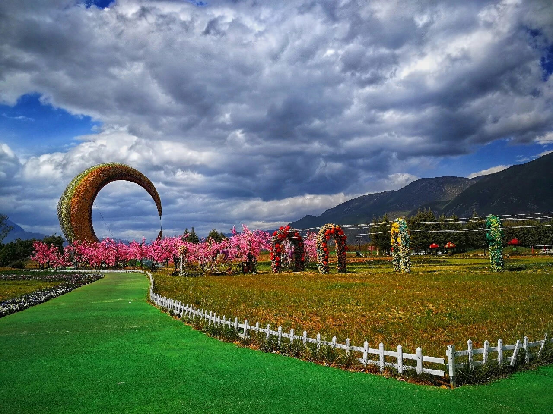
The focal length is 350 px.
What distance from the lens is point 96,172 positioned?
191ft

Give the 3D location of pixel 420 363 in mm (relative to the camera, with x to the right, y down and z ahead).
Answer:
(2784, 3035, 6793)

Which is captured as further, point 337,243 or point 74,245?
point 74,245

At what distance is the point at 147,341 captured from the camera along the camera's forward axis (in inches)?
400

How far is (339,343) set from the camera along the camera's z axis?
8.25 metres

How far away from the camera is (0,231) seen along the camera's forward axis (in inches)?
2746

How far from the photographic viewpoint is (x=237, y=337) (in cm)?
1020

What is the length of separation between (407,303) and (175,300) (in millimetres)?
10004

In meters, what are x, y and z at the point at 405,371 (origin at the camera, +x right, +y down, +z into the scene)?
(2.56, 3.26, 6.95)

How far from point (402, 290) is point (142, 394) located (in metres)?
16.2

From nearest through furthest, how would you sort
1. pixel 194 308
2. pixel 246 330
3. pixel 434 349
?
pixel 434 349, pixel 246 330, pixel 194 308

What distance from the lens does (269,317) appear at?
43.1 ft

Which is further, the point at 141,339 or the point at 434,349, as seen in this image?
the point at 141,339

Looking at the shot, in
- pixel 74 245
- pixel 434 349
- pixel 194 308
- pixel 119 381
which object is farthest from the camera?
pixel 74 245

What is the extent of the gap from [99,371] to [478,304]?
14.6m

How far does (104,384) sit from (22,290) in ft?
74.5

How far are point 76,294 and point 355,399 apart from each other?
22.0m

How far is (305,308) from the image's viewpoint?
14.9 m

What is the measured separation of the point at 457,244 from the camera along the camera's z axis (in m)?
79.8

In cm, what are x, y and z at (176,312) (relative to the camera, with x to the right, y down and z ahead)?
(-398, 422, 1405)

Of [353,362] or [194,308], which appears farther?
[194,308]

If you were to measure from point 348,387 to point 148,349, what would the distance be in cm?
549

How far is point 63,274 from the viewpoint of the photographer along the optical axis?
1623 inches
